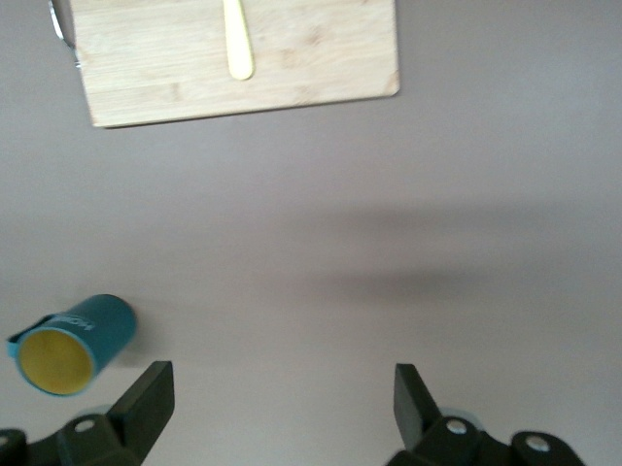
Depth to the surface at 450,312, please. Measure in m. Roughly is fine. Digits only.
0.46

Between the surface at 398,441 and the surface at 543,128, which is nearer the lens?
surface at 543,128

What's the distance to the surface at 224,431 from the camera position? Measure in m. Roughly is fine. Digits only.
0.51

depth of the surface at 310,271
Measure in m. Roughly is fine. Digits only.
0.45

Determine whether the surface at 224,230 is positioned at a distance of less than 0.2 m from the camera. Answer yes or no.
No.

